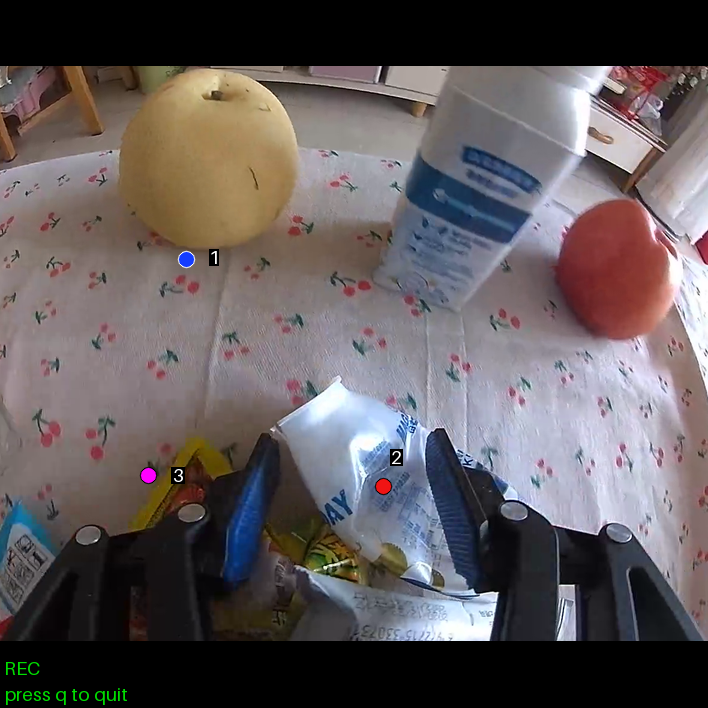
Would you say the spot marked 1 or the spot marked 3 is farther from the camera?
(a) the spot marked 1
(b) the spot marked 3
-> a
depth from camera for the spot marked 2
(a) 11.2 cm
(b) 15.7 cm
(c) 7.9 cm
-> a
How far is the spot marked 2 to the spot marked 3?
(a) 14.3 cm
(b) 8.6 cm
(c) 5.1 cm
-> b
